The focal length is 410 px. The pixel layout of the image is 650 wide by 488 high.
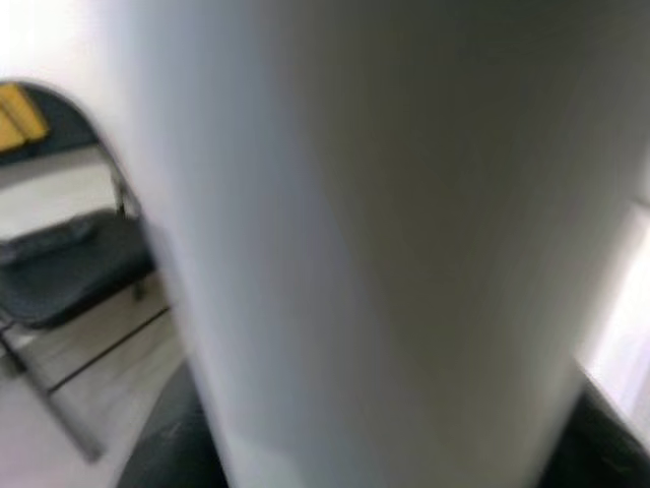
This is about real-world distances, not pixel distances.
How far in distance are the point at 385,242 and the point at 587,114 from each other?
0.039 meters

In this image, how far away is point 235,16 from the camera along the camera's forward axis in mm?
70

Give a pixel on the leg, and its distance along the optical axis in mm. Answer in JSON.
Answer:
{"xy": [355, 243], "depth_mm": 69}

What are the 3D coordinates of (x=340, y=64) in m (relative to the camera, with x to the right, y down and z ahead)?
(0.003, -0.028, 0.065)

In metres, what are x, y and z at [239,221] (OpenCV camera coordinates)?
(-0.015, -0.003, 0.073)

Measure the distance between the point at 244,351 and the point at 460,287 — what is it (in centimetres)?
4.1

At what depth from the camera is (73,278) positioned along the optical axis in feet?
2.665

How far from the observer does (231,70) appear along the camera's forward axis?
0.232 ft

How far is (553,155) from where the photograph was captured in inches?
2.66

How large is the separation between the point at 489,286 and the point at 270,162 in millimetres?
43

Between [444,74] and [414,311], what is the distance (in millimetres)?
39

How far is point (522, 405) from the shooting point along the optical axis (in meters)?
0.077

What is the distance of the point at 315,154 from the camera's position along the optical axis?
67 millimetres

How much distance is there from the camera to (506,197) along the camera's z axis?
0.068 m

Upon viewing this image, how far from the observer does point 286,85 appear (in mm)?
67
